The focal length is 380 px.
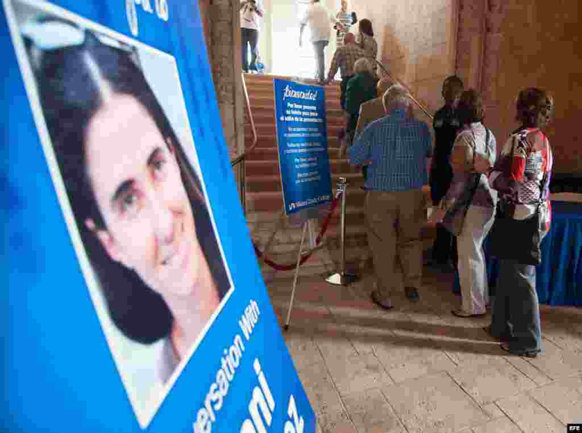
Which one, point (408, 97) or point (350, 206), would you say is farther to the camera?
point (350, 206)

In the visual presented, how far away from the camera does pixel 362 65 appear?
421 centimetres

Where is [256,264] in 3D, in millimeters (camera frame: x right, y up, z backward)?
(-115, -161, -1279)

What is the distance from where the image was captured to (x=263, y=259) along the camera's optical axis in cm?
313

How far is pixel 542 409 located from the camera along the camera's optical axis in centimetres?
202

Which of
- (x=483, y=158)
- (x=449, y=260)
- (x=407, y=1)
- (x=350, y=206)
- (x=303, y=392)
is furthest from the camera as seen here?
(x=407, y=1)

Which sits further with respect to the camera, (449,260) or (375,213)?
(449,260)

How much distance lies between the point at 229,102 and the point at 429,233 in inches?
110

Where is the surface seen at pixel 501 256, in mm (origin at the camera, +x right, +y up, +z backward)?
(1341, -257, -2441)

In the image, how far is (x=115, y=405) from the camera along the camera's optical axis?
0.55 metres

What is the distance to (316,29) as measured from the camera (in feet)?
21.7

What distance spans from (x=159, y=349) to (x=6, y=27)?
1.68ft

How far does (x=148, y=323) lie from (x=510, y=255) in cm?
239

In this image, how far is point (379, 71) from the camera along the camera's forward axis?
741 centimetres

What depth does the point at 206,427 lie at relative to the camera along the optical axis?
76 cm

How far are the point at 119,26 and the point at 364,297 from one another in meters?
3.11

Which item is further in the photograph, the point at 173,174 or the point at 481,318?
the point at 481,318

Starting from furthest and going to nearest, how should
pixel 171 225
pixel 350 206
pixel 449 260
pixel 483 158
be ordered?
pixel 350 206 → pixel 449 260 → pixel 483 158 → pixel 171 225

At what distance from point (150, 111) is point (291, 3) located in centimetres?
1285

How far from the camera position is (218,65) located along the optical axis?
3.96 metres

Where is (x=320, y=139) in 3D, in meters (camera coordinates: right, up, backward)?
(0.25, 0.66, -3.25)

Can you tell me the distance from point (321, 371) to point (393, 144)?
1.76 meters

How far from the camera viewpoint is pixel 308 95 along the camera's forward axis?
10.0ft
